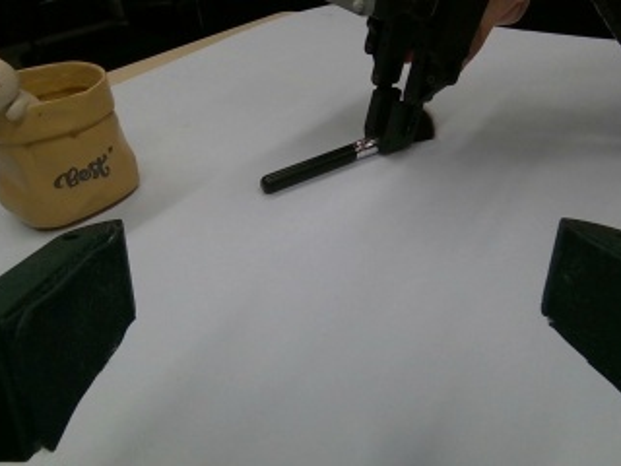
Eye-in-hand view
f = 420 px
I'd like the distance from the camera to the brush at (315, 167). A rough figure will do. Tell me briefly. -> Around 28 cm.
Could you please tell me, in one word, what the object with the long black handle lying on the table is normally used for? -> Makeup
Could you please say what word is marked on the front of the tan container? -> The word "Best"
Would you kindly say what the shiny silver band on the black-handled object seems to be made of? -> Shiny metal
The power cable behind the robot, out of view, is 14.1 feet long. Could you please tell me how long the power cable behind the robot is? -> 14.1 feet
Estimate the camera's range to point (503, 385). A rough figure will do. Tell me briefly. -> Close to 17 cm.
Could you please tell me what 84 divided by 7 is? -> It is 12
